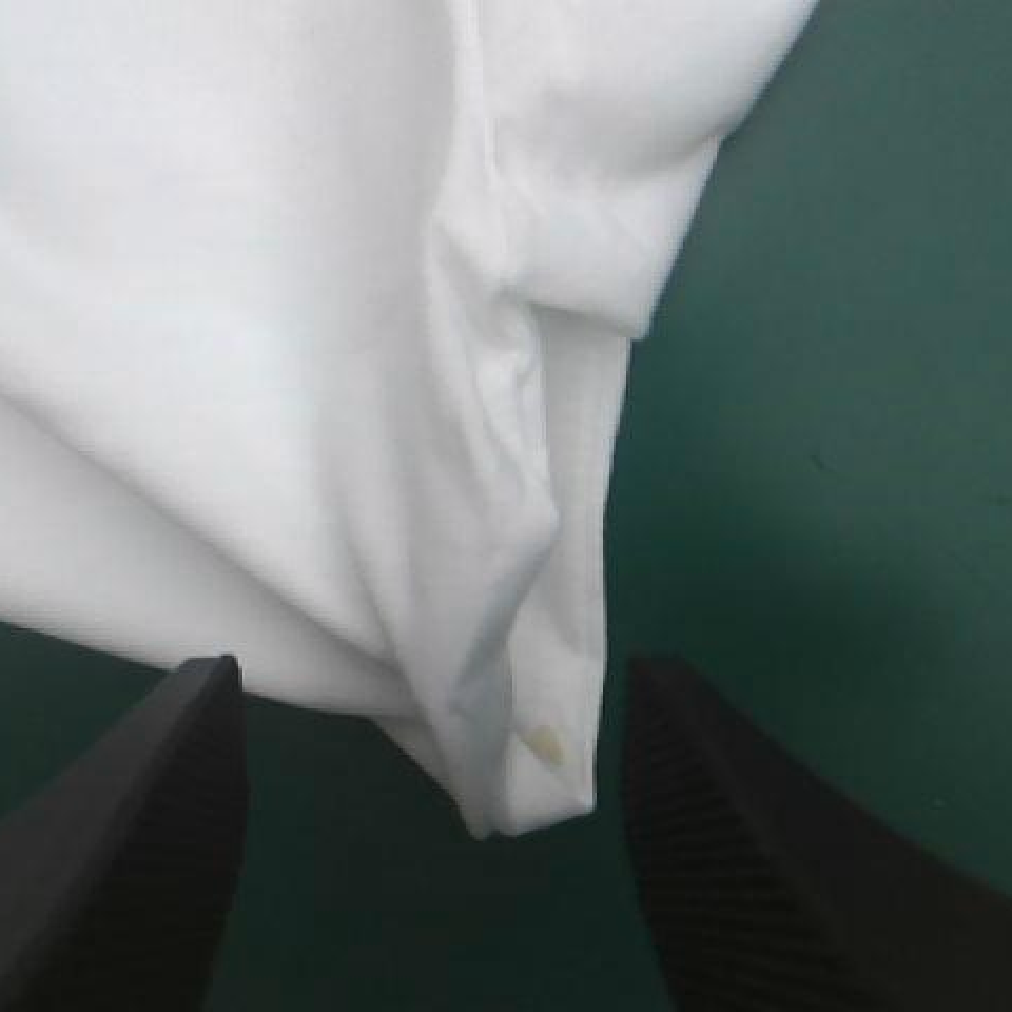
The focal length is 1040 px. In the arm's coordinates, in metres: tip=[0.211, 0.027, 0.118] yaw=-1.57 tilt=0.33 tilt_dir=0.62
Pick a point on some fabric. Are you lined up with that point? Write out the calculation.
Fabric: at (178, 327)
Going straight down, the gripper lands at: (442, 695)
Offset right in the picture ~ -0.048 m
Offset up in the picture ~ 0.047 m
Picture right, in the arm's axes = (cos(yaw), sin(yaw)) = (cos(-1.57), sin(-1.57)) = (0.001, -1.000)
Picture up, in the arm's axes = (-sin(yaw), cos(yaw)) = (1.000, 0.001)
Move = offset right * picture right + offset up * picture up = -0.048 * (0.001, -1.000) + 0.047 * (1.000, 0.001) = (0.047, 0.048) m
New position = tip + move = (0.211, 0.027) + (0.047, 0.048) = (0.258, 0.075) m
Length of the move = sqrt(0.047**2 + 0.048**2) = 0.067 m
Lined up (within 0.02 m)? 0.067 >= 0.02, so no
